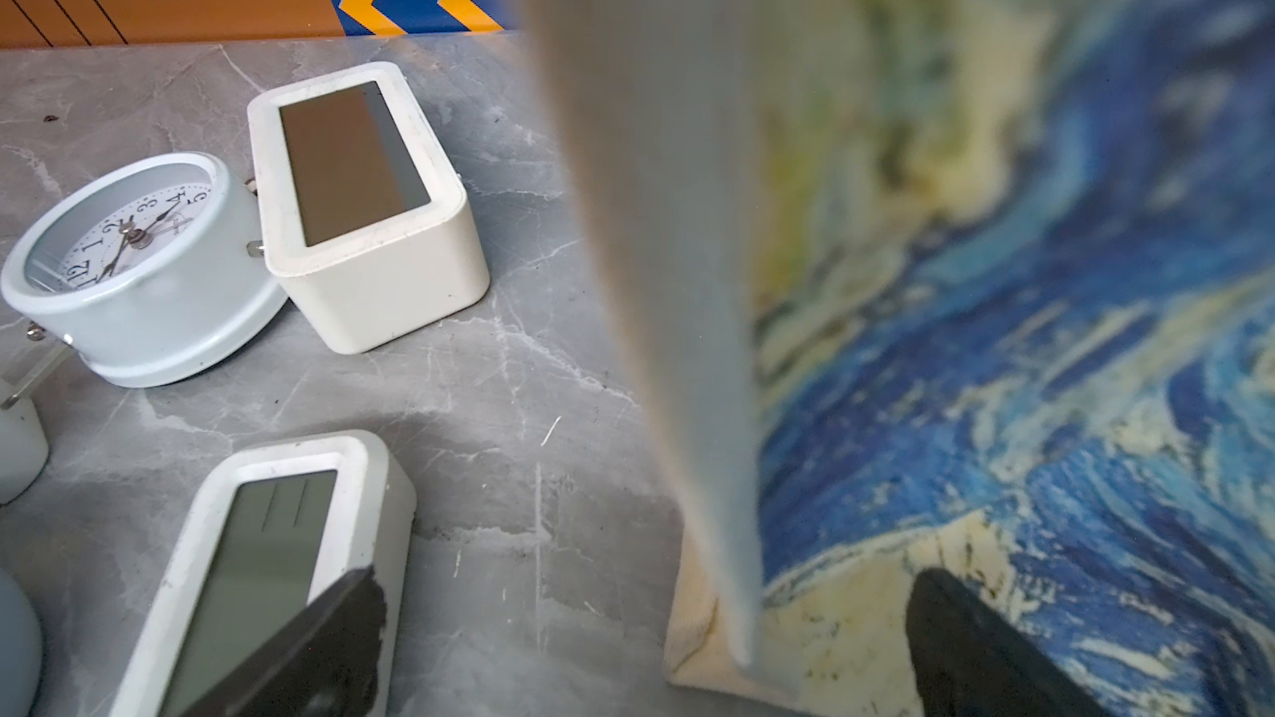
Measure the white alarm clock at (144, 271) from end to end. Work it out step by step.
True size ≈ 9.2 cm
Edges: (89, 185), (205, 367)
Size in the image = √((205 - 89)² + (367 - 185)²) = 216 px
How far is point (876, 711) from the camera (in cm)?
14.0
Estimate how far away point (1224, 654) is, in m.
0.133
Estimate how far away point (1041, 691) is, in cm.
6.5
